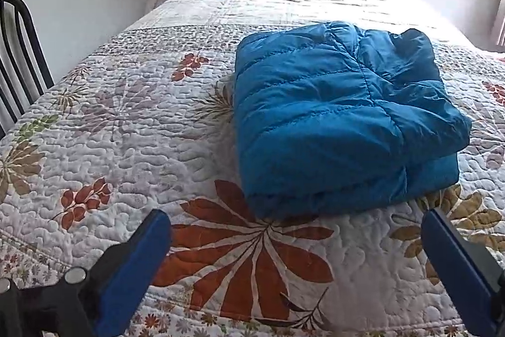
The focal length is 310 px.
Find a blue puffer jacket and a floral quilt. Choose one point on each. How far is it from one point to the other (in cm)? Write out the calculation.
Blue puffer jacket: pixel (345, 115), depth: about 26.9 cm
Floral quilt: pixel (326, 326), depth: about 20.4 cm
Gap across the image: about 16.9 cm
Depth gap = 26.9 - 20.4 = 6.5 cm
Straight-line distance = sqrt(gap across the image^2 + depth gap^2) = sqrt(16.9^2 + 6.5^2) = 18.1 cm
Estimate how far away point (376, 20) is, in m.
0.801
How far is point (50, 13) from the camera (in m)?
0.893
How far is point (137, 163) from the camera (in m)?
0.337
